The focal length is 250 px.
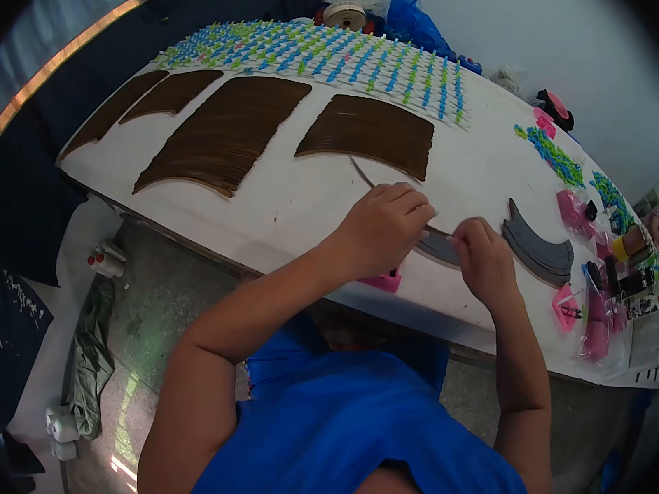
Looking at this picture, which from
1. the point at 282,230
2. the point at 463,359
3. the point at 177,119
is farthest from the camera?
the point at 463,359

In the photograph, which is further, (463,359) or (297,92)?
(463,359)

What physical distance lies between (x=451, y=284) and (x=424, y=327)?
99mm

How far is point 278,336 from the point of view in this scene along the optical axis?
556mm

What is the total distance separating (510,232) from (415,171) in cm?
27.3

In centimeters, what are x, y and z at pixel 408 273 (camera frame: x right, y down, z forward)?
(14.8, 4.9, 45.3)

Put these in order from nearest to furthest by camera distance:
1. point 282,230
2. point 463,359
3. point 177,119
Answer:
point 282,230
point 177,119
point 463,359

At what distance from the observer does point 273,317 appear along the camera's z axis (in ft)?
0.968

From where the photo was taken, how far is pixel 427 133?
1.937ft

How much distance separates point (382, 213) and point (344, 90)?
565mm

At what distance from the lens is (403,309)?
17.53 inches

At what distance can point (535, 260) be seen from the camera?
0.448 meters

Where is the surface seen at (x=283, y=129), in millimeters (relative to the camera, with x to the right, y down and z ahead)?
(-110, -286, 562)

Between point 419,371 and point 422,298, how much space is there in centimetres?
50.2

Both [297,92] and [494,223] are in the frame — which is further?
[297,92]

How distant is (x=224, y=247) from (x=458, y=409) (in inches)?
49.34

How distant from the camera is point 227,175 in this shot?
493 millimetres

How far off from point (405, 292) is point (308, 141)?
0.391m

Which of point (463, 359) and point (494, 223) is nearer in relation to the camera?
point (494, 223)

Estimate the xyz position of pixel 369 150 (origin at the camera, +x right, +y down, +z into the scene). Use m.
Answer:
(0.090, -0.219, 0.539)

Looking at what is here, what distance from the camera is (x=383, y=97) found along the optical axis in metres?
0.652

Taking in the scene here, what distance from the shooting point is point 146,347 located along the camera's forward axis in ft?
3.110

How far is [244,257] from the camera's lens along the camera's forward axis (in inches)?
19.20
